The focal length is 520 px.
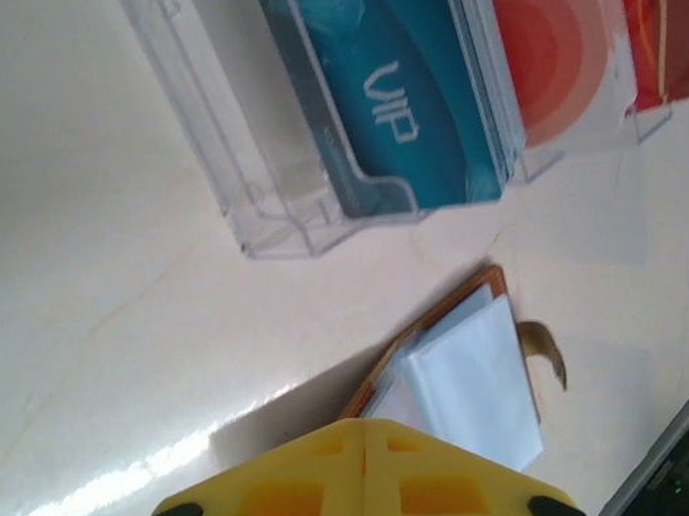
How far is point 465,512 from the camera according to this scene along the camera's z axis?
7.1 centimetres

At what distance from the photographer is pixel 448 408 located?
0.228 m

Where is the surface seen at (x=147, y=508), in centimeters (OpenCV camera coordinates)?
(-6.1, 7.8, 16.3)

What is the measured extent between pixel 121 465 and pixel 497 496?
13.0cm

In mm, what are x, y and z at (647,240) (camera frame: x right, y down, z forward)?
(232, -14, 390)

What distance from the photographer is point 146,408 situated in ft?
0.525

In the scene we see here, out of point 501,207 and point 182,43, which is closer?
point 182,43

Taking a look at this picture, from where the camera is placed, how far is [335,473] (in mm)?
71

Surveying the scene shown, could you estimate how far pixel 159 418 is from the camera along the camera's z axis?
0.535 ft

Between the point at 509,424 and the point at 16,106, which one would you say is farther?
the point at 509,424

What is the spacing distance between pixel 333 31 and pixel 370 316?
0.116 meters

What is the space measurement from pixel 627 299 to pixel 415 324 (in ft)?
0.742

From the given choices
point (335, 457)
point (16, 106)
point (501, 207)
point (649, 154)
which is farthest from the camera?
point (649, 154)

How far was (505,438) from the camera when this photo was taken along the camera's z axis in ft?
0.833

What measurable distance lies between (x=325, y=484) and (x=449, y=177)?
9.5 cm

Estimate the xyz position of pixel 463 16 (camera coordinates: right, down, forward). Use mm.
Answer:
(29, -58, 123)

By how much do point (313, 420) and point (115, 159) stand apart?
0.117 m

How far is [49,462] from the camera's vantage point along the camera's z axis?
14.4cm

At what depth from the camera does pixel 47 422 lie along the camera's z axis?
5.64 inches

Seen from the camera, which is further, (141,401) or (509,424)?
(509,424)

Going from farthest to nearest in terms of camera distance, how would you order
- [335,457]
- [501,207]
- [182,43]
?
[501,207], [182,43], [335,457]

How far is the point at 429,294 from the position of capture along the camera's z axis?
0.238 metres

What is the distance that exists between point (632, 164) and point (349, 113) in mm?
300
